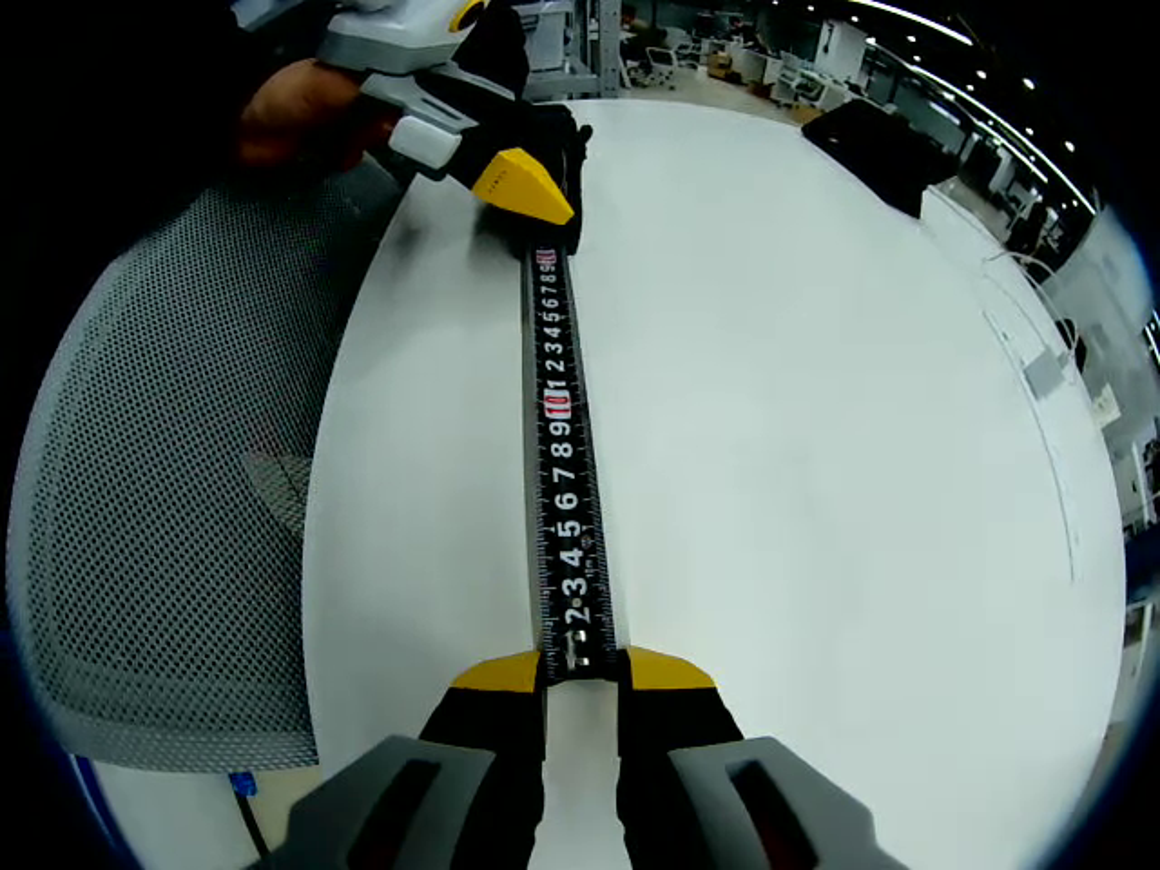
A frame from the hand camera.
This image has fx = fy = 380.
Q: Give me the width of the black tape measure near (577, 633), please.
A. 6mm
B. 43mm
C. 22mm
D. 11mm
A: C
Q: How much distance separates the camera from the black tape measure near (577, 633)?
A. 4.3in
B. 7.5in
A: A
